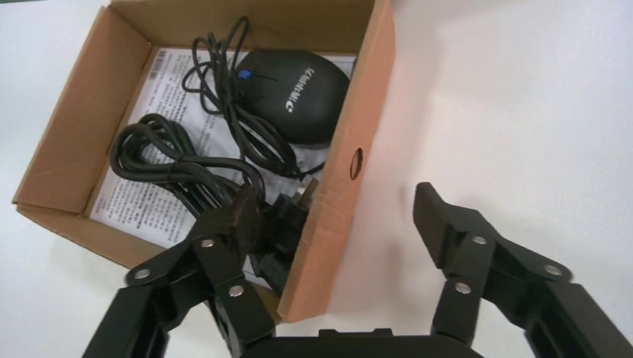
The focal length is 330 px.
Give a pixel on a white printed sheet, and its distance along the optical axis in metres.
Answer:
(149,201), 0.260 metres

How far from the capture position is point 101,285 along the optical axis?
258 millimetres

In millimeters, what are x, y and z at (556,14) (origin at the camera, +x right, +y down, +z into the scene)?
(140, -99, 190)

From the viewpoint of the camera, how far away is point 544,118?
17.9cm

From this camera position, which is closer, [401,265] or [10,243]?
[401,265]

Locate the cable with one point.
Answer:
[171, 159]

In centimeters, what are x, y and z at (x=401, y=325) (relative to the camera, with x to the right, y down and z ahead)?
(4.6, 7.9, 17.9)

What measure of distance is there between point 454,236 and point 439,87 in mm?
121

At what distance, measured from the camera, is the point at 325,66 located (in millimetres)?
202

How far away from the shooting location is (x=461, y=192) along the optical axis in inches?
7.26

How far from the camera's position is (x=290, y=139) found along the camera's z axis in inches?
8.17

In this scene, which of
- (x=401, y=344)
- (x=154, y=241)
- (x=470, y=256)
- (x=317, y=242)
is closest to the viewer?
(x=401, y=344)

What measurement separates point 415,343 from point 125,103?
0.320m

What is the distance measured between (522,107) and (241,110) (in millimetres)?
167

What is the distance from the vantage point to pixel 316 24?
0.214m

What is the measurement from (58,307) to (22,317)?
0.043 meters

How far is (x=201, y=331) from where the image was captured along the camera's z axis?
21.9 cm

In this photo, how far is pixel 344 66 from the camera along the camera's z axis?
0.231m

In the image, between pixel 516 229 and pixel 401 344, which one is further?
pixel 516 229
